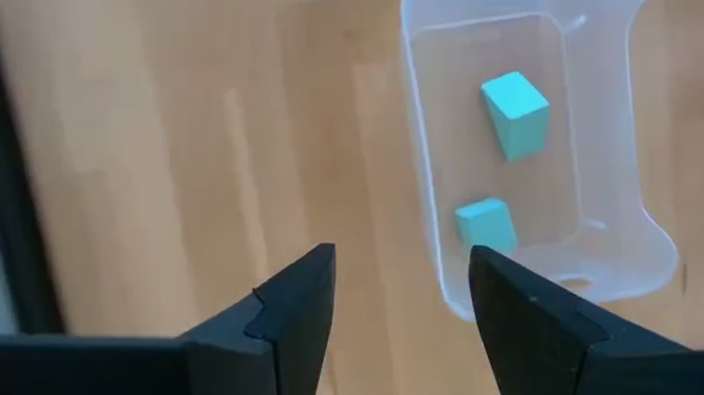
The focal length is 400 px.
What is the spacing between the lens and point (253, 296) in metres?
0.07

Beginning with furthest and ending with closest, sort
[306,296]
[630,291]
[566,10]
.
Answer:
[566,10] → [630,291] → [306,296]

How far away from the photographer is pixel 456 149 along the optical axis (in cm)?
28.9

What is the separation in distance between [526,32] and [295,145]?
18.7cm

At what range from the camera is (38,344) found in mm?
37

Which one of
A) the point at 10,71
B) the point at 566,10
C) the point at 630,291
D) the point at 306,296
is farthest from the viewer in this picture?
the point at 10,71

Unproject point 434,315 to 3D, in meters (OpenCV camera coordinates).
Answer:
(0.064, 0.090, 0.300)

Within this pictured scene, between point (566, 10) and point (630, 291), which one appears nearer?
point (630, 291)

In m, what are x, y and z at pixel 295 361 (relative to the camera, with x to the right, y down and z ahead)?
(-0.010, 0.029, 0.070)

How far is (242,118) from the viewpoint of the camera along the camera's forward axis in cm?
28.9

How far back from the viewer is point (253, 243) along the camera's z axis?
0.30m

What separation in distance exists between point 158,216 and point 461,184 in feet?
0.74

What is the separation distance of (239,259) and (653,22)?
0.35m

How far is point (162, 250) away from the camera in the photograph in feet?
0.98

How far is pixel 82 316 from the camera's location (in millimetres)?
303

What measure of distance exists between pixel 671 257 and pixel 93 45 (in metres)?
0.40

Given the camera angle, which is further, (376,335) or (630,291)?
(376,335)

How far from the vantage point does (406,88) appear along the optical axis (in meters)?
0.29

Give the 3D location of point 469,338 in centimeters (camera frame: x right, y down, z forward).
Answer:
(9.1, 10.9, 30.2)

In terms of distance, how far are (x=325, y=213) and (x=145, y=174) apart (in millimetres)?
134

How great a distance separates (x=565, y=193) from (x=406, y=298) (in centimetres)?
14.4

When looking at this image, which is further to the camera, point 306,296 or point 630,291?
point 630,291

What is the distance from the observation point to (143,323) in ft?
0.99
